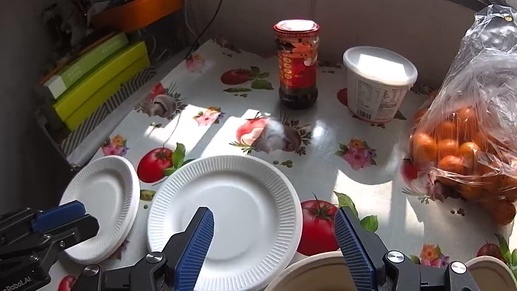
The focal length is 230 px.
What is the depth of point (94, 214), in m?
0.259
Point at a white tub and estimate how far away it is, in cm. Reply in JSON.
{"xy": [380, 76], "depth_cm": 27.8}
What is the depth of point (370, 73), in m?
0.281
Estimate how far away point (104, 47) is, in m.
0.403
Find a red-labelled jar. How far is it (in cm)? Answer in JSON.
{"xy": [296, 40], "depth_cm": 28.8}
